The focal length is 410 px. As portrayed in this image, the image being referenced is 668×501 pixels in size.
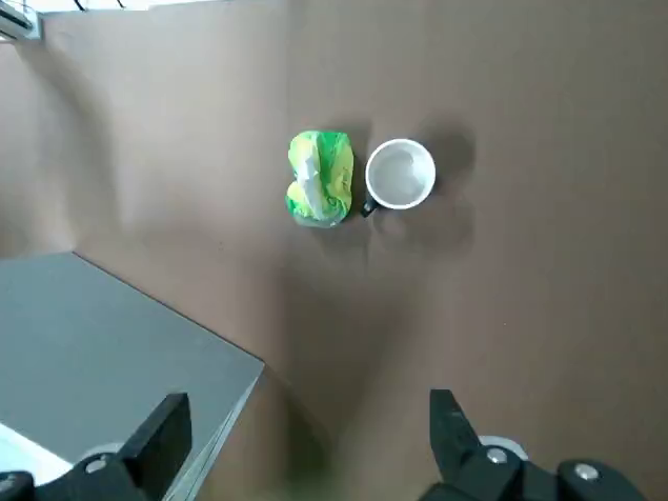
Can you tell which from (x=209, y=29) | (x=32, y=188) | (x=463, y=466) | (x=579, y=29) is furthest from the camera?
(x=32, y=188)

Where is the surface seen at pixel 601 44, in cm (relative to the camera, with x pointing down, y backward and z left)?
(-30.1, -59.0, -39.0)

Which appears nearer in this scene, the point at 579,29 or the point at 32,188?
the point at 579,29

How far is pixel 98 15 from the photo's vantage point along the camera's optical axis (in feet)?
2.183

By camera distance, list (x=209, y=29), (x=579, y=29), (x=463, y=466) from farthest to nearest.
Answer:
(x=209, y=29)
(x=579, y=29)
(x=463, y=466)

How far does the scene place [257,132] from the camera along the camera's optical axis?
0.658 metres

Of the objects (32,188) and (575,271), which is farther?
(32,188)

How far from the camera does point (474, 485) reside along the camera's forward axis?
8.4cm

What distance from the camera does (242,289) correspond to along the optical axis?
2.248ft

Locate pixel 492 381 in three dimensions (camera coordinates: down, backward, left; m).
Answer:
(0.213, -0.656, -0.258)

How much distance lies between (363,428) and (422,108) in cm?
53.1

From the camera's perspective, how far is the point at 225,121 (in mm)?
661

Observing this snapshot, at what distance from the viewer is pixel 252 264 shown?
68.0cm

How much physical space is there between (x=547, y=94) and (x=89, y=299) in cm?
74.7

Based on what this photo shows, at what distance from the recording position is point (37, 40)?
680 millimetres

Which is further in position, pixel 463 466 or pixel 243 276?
pixel 243 276

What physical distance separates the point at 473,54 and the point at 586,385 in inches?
21.53

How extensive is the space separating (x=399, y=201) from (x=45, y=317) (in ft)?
1.652

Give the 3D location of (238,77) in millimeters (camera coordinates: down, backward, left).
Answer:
(-278, -652, 154)

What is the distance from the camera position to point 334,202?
1.976ft

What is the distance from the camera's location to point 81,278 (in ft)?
2.115

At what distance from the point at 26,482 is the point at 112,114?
2.352 ft

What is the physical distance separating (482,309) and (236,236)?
417 millimetres
